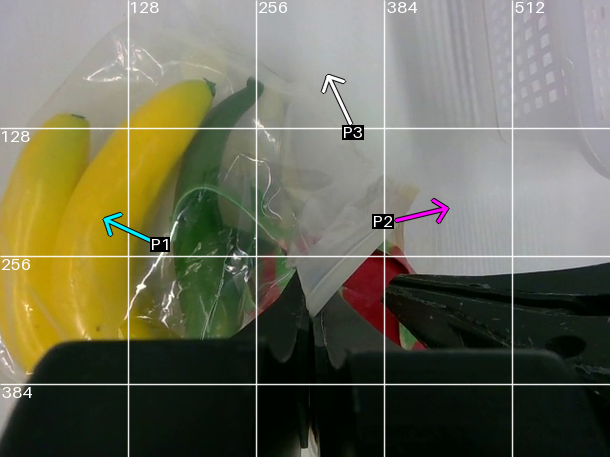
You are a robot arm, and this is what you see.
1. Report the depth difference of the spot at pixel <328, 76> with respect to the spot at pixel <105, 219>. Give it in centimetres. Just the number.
9.5
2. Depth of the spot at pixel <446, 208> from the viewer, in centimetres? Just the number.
27.9
